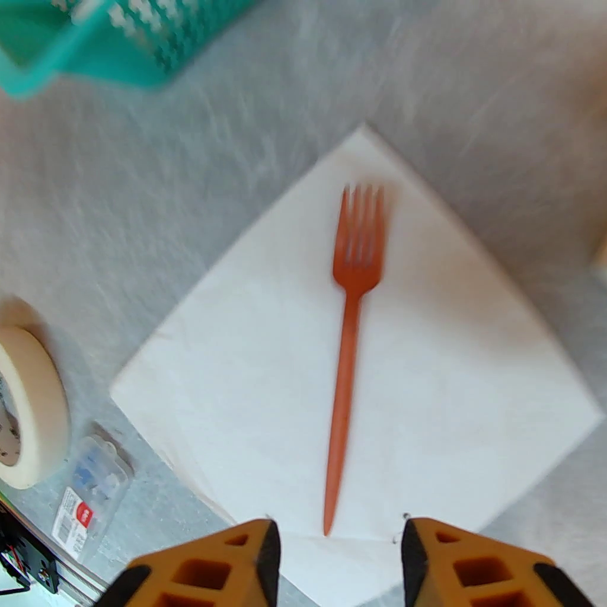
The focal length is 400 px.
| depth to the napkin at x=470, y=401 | 18.3 cm |
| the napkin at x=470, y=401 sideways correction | 6.5 cm to the right |
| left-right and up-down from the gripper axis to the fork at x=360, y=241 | 1.1 cm to the right, 3.6 cm up |
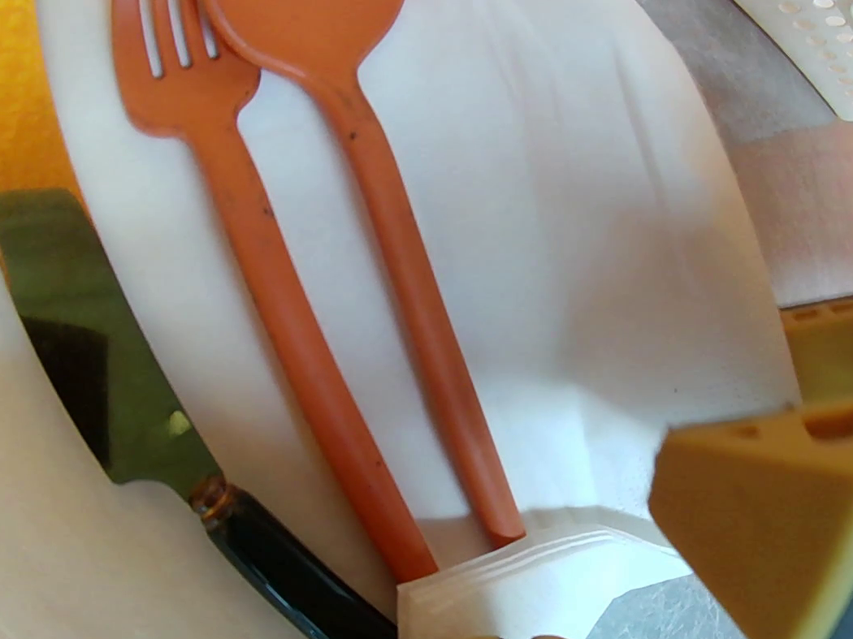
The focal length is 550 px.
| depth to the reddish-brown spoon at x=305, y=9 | 6.5 cm |
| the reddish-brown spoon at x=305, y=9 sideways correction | 2.4 cm to the left |
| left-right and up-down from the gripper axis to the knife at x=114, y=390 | 4.8 cm to the left, 5.4 cm up |
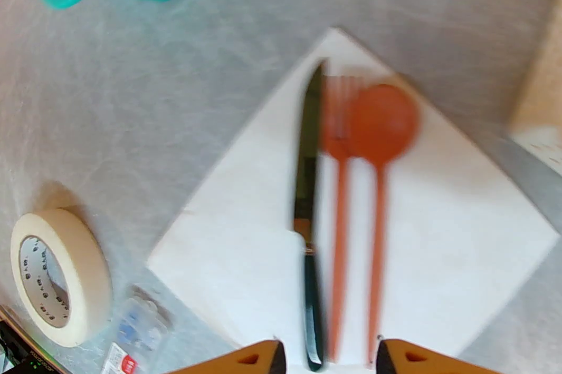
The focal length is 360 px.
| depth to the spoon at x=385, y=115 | 18.9 cm |
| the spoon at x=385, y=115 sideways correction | 3.1 cm to the right |
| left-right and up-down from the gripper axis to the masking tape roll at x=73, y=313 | 19.4 cm to the left, 10.6 cm down |
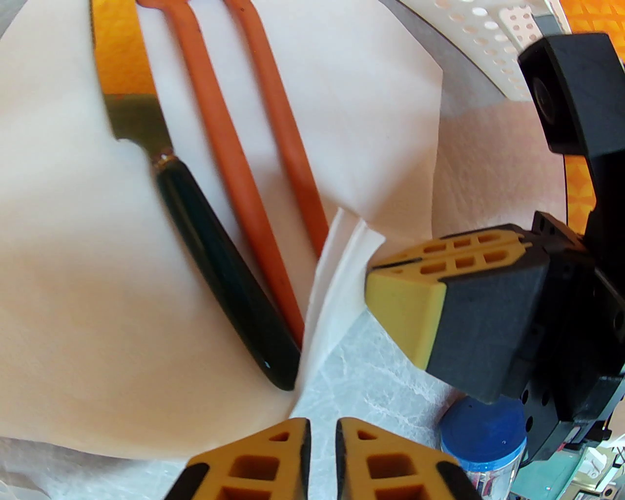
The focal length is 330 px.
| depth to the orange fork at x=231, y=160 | 9.0 cm |
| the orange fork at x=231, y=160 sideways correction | 1.8 cm to the left |
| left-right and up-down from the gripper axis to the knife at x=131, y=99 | 4.4 cm to the left, 9.0 cm up |
